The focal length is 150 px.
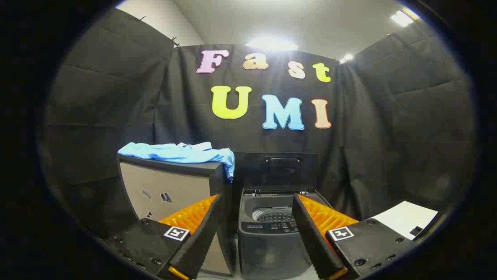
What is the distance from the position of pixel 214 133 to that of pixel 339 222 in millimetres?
1024

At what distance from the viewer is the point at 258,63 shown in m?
1.146

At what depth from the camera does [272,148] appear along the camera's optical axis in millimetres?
1050

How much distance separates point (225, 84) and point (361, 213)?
1656 mm

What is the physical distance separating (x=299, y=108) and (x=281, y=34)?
6.143 ft

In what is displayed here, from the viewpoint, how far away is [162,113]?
96.2 cm

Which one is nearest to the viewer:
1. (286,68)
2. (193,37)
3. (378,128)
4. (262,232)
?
(262,232)

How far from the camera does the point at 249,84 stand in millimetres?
1113

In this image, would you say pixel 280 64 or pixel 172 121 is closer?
pixel 172 121

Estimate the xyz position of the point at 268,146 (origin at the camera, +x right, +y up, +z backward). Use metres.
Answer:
(0.141, -0.053, -1.048)

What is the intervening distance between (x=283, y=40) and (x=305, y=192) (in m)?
2.666

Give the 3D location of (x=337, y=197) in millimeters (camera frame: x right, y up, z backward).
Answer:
(848, -659, -1101)

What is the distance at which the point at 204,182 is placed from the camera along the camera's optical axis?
34.8 centimetres

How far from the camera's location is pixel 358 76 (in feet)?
3.017

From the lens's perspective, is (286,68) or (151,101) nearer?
(151,101)

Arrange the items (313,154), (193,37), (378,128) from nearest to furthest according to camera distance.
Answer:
1. (313,154)
2. (378,128)
3. (193,37)

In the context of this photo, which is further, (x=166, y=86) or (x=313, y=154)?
(x=166, y=86)

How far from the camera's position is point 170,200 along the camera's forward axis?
355mm

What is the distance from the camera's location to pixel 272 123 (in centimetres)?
105.5

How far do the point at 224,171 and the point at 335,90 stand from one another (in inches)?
52.97

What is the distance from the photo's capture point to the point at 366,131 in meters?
0.856

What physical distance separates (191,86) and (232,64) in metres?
0.429

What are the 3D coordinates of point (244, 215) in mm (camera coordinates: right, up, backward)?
(-21, -325, -470)
